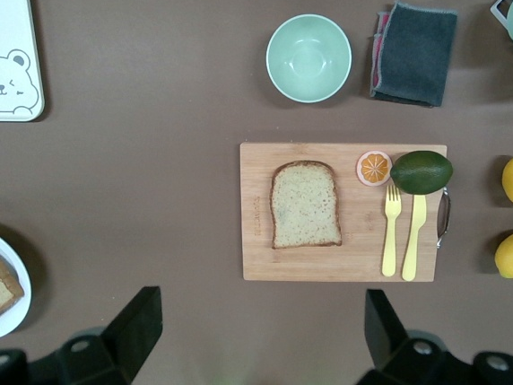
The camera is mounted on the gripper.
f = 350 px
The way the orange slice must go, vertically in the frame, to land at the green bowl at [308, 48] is up.
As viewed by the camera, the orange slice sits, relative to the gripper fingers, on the right.
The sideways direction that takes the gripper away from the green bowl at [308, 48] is left.
